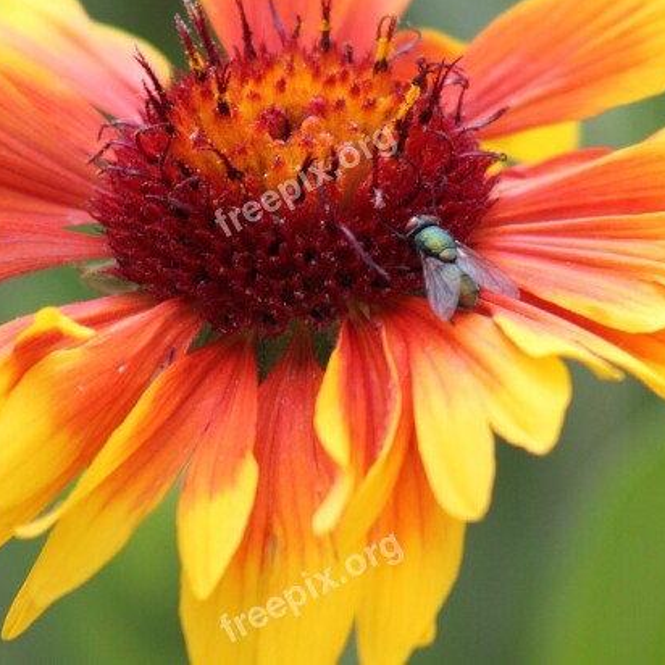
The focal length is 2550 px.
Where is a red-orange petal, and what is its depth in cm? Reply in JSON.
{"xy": [627, 26], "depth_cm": 16.4}
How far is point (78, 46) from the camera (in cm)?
17.8
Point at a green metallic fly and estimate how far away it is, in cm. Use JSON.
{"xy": [452, 268], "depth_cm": 14.7}
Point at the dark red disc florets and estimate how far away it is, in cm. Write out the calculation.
Position in the image: (289, 178)
Opposite edges: (96, 217), (476, 142)
Size in pixels = sqrt((476 - 96)**2 + (217 - 142)**2) = 387 px
True size ~ 2.4 cm
Distance = focal length * true size / size in pixels = 2550 * 2.4 / 387 = 15.8 cm
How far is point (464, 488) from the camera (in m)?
0.131
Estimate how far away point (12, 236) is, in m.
0.160
